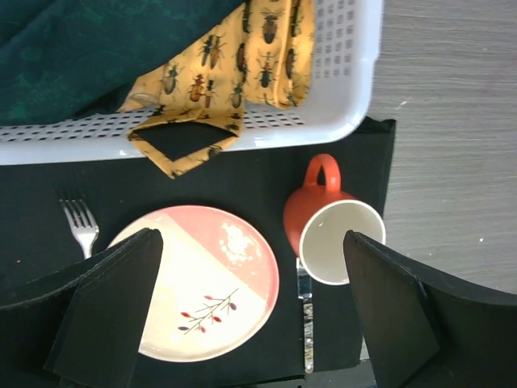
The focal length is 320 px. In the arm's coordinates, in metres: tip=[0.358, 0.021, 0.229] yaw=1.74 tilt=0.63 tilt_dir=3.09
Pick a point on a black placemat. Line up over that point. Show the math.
Black placemat: at (242, 178)
Spot straight below the gripper: (223, 163)
Gap right in the image ≈ 0.021 m
Gap up in the image ≈ -0.017 m
Image right, in the arm's axes = (cos(yaw), sin(yaw)) = (cos(1.74), sin(1.74)) = (-0.168, 0.986)
Image up, in the arm's axes = (-sin(yaw), cos(yaw)) = (-0.986, -0.168)
Move = gap right × image right + gap up × image up = 0.021 × (-0.168, 0.986) + (-0.017) × (-0.986, -0.168) = (0.013, 0.024) m
Goal = tip + move = (0.358, 0.021) + (0.013, 0.024) = (0.371, 0.045) m
Distance to move = √(0.013² + 0.024²) = 0.027 m
Lined up before moving (within 0.02 m)? 0.027 ≥ 0.02, so no
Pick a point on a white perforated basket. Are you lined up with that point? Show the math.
White perforated basket: at (339, 105)
Spot straight below the gripper: (223, 163)
Gap right in the image ≈ 0.092 m
Gap up in the image ≈ 0.060 m
Image right, in the arm's axes = (cos(yaw), sin(yaw)) = (cos(1.74), sin(1.74)) = (-0.168, 0.986)
Image up, in the arm's axes = (-sin(yaw), cos(yaw)) = (-0.986, -0.168)
Move = gap right × image right + gap up × image up = 0.092 × (-0.168, 0.986) + 0.060 × (-0.986, -0.168) = (-0.075, 0.081) m
Goal = tip + move = (0.358, 0.021) + (-0.075, 0.081) = (0.283, 0.102) m
Distance to move = √((-0.075)² + 0.081²) = 0.110 m
Lined up (within 0.02 m)? 0.110 ≥ 0.02, so no
